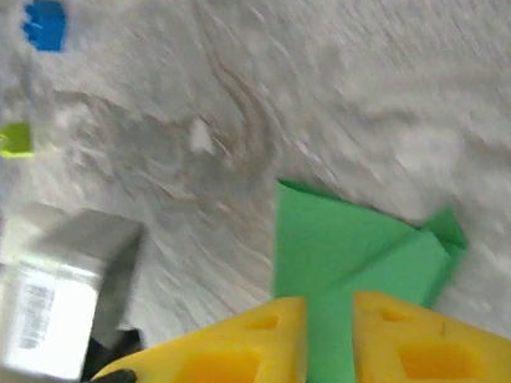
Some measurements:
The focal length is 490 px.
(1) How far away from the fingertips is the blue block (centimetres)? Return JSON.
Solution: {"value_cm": 37.6}
